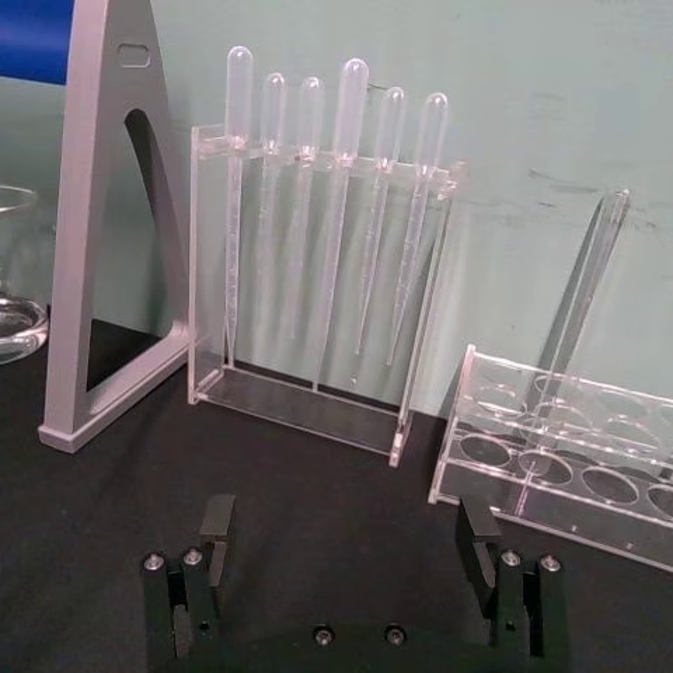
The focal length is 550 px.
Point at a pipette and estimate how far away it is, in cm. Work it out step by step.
Pixel: (432, 125)
Opposite edges: (395, 350), (438, 93)
Apparent size = sqrt((438 - 395)^2 + (350 - 93)^2) = 261 px
Physical size: about 17.4 cm
Distance = focal length * physical size / apparent size = 550 * 17.4 / 261 = 36.7 cm
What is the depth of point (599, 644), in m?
0.26
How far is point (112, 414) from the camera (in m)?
0.36
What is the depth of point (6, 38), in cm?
30.6
